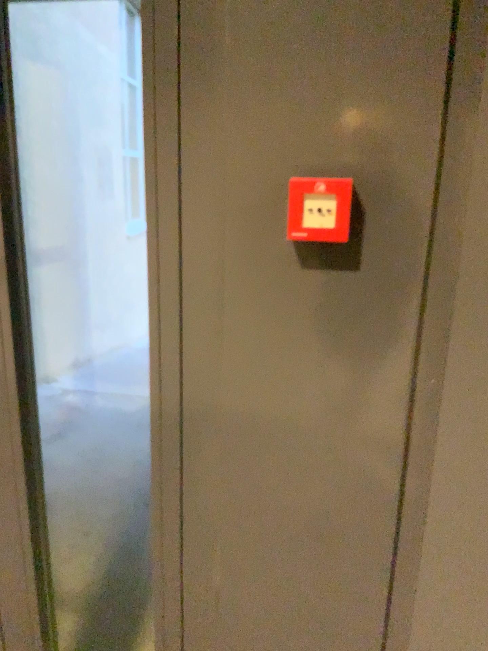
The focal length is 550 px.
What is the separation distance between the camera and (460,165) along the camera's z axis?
0.78 meters

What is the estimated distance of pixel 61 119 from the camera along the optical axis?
3.23m

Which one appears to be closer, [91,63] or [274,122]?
[274,122]

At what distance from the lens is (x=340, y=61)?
761 millimetres

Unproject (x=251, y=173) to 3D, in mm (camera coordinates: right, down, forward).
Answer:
(13, -218, 824)

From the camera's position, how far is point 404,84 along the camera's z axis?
0.75 meters

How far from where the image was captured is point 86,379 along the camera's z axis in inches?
146

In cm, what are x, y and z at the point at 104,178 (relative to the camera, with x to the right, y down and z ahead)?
(-82, -83, 326)

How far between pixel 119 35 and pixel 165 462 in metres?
2.82

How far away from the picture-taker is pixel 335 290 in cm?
85

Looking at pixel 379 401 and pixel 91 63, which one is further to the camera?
pixel 91 63

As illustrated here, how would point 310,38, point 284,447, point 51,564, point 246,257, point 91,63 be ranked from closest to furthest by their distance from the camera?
point 310,38
point 246,257
point 284,447
point 51,564
point 91,63

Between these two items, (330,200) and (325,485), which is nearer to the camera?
(330,200)

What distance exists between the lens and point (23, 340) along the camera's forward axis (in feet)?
3.41

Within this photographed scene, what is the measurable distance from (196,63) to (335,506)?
74cm

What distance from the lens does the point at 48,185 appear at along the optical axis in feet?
11.1

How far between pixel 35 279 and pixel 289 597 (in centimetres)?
299

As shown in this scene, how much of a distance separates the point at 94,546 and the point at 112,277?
65.0 inches

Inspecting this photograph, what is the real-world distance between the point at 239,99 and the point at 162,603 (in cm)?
93

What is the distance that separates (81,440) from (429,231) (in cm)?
277

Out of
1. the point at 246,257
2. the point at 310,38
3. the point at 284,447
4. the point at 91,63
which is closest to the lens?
the point at 310,38

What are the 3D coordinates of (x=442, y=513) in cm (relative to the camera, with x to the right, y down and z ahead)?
(34, 33, 93)

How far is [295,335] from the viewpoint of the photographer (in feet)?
2.88
